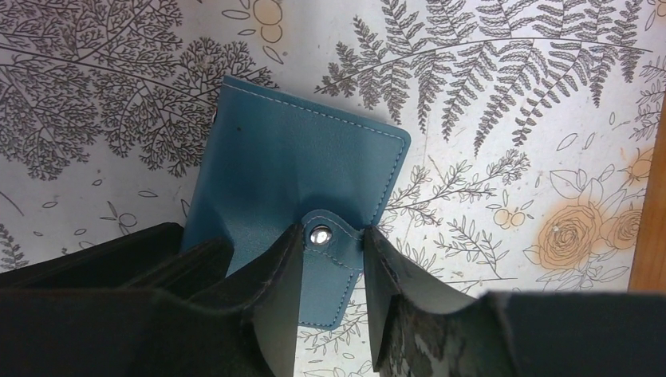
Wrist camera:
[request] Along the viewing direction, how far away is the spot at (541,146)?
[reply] 0.172 m
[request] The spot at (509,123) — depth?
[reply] 0.165 m
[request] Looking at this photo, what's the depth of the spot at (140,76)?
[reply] 0.133 m
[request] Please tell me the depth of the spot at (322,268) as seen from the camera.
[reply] 0.157 m
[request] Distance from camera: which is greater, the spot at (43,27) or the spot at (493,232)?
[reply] The spot at (493,232)
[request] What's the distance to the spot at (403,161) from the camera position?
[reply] 0.162 m
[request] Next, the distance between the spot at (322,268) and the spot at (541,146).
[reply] 0.125 m
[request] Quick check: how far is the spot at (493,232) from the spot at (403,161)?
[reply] 0.068 m
